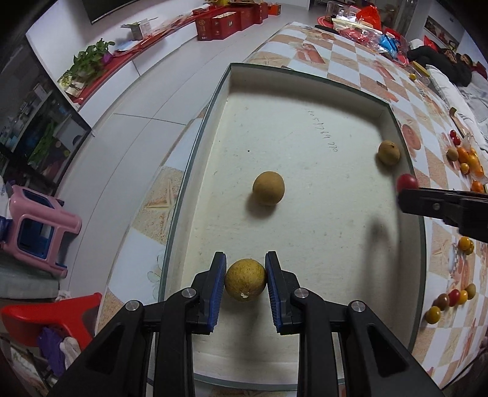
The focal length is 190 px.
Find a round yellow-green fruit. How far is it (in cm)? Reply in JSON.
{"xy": [244, 284], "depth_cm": 10.1}
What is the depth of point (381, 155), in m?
0.16
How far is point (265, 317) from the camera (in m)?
0.12
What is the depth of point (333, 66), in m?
0.24
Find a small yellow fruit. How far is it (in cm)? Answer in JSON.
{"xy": [389, 153], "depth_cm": 15.0}
